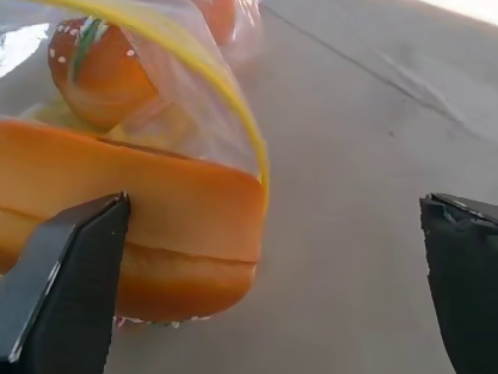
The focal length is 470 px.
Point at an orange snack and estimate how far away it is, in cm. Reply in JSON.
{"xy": [100, 80], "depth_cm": 14.2}
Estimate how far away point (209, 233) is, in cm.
10.1
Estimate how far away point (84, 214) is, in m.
0.083
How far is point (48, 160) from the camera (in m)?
0.105
